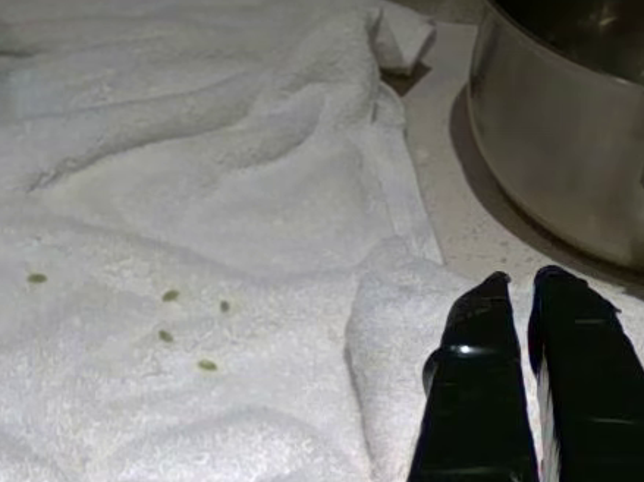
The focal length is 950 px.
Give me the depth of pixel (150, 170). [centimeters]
Approximately 52.1 centimeters.
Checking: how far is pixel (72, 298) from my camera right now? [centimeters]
It's about 44.2 centimeters away.
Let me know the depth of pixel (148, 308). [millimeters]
Roughly 436 millimeters from the viewpoint.
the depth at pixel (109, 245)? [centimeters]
Its depth is about 47.1 centimeters.
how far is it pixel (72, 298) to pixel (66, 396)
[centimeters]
Approximately 5.9 centimeters.
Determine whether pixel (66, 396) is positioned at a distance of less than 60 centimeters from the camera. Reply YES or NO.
YES.
